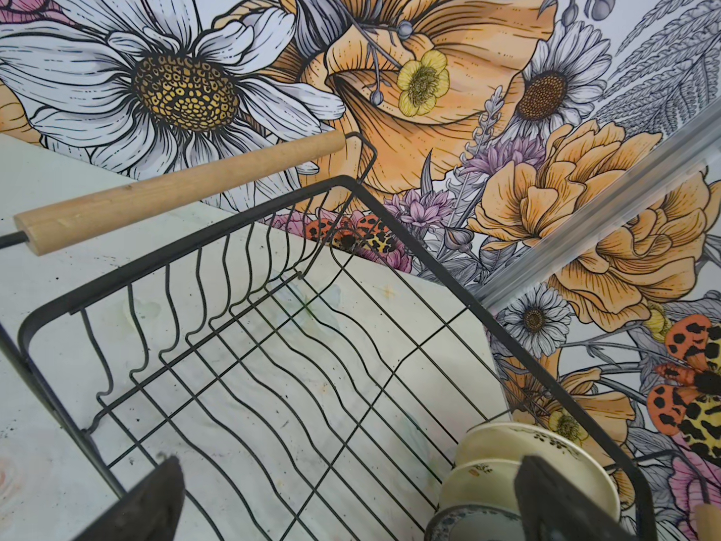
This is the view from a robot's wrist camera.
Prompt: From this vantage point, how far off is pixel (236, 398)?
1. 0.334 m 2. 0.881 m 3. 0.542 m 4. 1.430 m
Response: 1

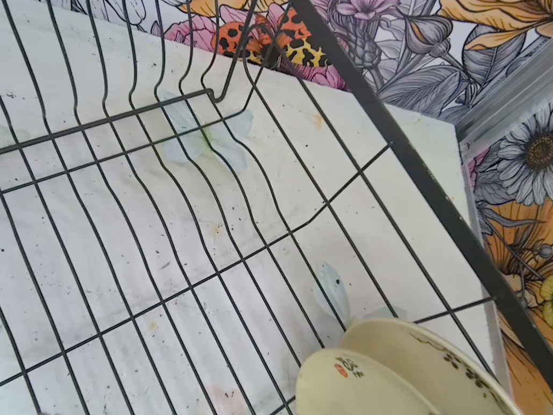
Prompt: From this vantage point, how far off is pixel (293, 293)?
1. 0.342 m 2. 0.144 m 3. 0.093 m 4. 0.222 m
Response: 1

